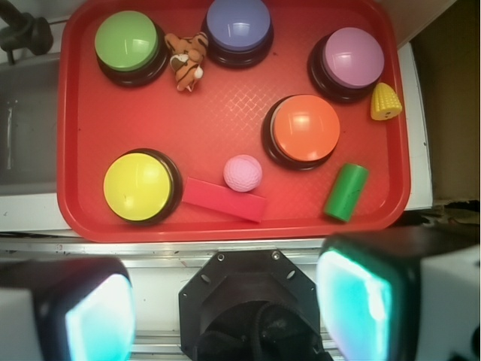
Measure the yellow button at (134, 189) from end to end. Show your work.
Actual span ≈ 7.1 cm
Endpoints: (118, 214), (155, 158)
Span in the image = √((155 − 118)² + (214 − 158)²) = 67 px
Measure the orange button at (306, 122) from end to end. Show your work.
Actual span ≈ 7.1 cm
Endpoints: (306, 95), (306, 161)
Span in the image = 161 − 95 = 66 px
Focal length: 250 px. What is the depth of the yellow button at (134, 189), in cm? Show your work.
Depth = focal length × actual span / span in the image = 250 × 7.1 / 67 = 26.5 cm
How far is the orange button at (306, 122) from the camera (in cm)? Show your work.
Depth = focal length × actual span / span in the image = 250 × 7.1 / 66 = 26.9 cm
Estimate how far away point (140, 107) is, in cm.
29.4
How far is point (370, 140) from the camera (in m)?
0.30
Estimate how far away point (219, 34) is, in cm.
26.4
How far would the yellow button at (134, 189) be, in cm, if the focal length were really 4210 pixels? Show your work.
Depth = focal length × actual span / span in the image = 4210 × 7.1 / 67 = 446.1 cm
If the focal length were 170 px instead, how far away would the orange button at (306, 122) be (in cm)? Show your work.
Depth = focal length × actual span / span in the image = 170 × 7.1 / 66 = 18.3 cm
